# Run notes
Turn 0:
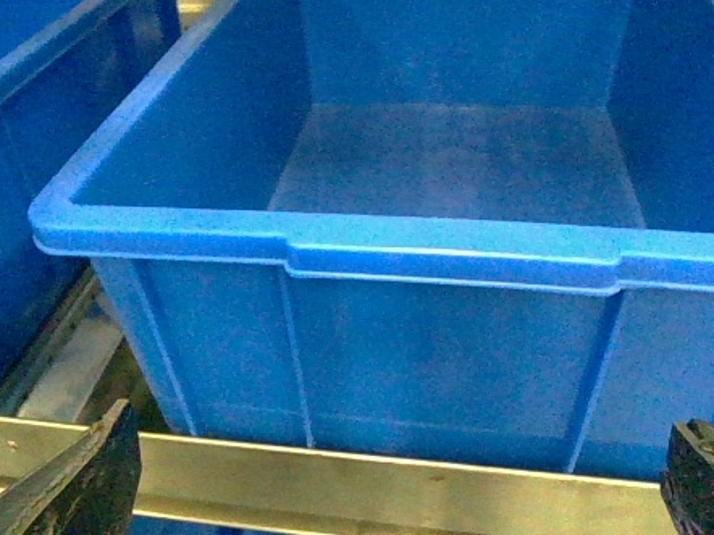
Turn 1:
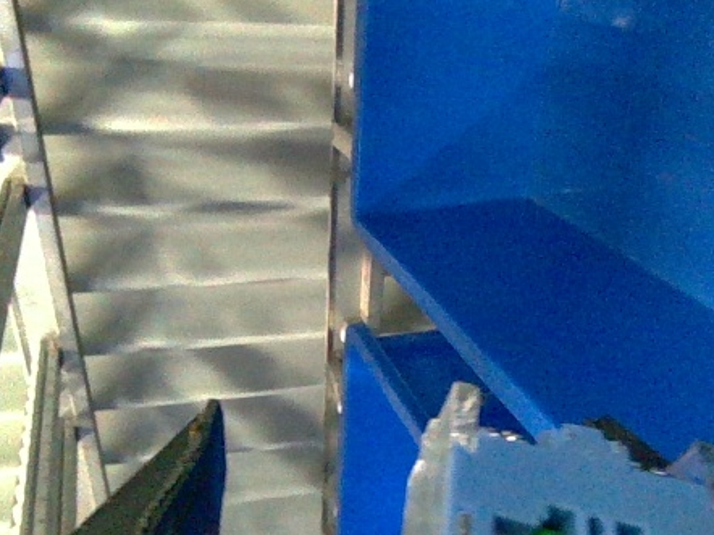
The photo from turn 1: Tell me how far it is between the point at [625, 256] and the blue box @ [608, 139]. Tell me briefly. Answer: Just about 9.2 centimetres.
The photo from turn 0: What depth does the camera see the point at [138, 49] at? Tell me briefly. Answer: That's 57.0 centimetres.
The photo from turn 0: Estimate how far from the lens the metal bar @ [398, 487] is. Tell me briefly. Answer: Roughly 32.6 centimetres from the viewpoint.
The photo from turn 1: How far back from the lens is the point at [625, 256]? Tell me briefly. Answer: The depth is 50.1 centimetres.
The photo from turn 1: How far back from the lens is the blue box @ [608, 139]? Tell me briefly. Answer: Around 50.8 centimetres.
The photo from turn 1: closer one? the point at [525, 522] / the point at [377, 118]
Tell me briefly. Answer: The point at [525, 522] sits closer.
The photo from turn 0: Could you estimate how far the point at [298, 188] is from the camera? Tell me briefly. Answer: The depth is 59.0 centimetres.
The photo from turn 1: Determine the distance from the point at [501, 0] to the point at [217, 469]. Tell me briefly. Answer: Close to 50.2 centimetres.
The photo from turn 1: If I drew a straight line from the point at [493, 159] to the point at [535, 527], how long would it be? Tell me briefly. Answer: Approximately 52.2 centimetres.
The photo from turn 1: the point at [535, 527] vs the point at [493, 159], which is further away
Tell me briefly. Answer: The point at [493, 159] lies farther out.
